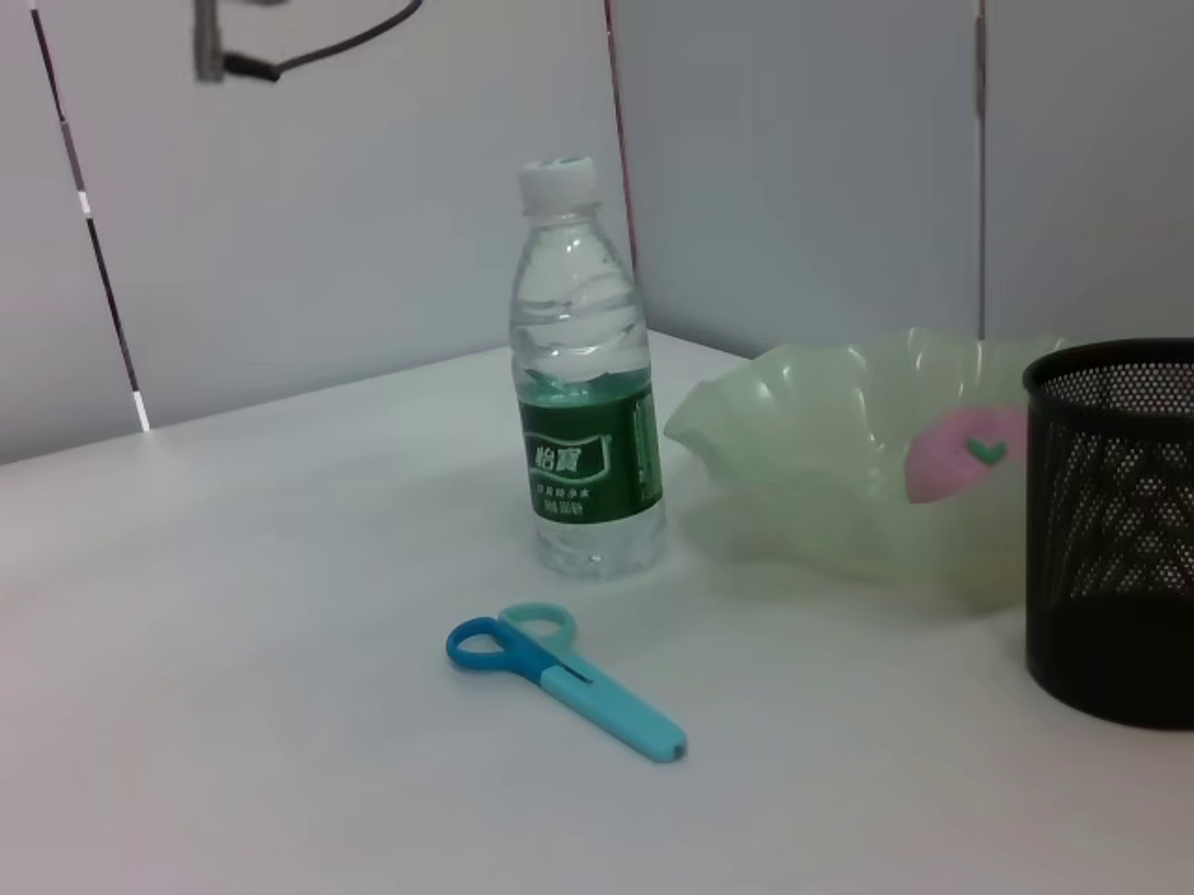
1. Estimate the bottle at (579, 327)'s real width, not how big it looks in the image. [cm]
Around 6 cm.
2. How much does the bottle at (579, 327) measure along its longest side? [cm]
Around 18 cm.
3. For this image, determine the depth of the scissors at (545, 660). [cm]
Around 42 cm.
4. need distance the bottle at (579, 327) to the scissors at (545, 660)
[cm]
Around 13 cm.
